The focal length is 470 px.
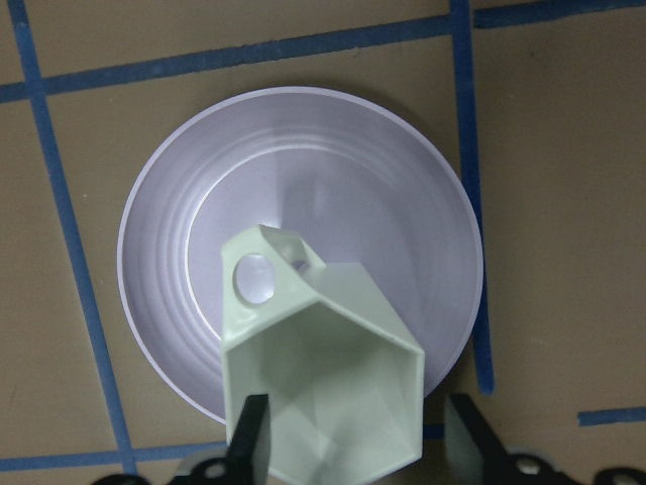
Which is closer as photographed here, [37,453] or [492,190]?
[492,190]

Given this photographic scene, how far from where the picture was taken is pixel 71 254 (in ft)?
0.934

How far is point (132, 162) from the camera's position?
0.270 meters

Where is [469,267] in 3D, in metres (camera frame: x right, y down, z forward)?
(0.076, 0.014, 0.251)

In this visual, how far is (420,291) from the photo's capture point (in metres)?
0.267

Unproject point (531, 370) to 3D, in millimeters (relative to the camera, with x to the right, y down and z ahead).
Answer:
(124, 78, 284)

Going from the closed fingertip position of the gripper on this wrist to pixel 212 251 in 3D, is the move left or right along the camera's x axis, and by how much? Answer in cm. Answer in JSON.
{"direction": "left", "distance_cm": 7.9}

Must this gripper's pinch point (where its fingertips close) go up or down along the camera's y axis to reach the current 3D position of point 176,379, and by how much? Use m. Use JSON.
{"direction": "down", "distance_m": 0.022}

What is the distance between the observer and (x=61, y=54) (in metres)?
0.258

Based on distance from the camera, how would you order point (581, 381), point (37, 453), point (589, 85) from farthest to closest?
point (37, 453) → point (581, 381) → point (589, 85)

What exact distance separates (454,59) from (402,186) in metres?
0.072

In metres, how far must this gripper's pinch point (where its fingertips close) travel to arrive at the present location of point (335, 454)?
0.070

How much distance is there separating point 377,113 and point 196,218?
117 millimetres

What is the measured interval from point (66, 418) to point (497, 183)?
12.31 inches

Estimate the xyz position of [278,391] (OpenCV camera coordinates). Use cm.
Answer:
(-2.4, 7.3, 22.9)

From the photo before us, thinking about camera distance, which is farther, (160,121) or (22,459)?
(22,459)

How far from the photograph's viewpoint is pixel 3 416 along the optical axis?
31.4cm

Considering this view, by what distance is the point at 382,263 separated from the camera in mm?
268

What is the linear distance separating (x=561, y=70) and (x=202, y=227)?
0.213 m

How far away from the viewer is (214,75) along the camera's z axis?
256 millimetres

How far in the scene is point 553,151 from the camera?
0.834 feet

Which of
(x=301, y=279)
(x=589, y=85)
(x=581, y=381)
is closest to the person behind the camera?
(x=301, y=279)

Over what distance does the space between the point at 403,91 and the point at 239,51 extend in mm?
91

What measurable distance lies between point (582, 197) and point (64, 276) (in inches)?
12.18

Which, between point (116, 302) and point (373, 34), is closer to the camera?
point (373, 34)

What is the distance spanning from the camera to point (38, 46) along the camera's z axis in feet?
0.846

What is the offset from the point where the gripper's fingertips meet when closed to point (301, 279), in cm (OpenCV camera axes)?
(-2.2, -4.4, 1.9)
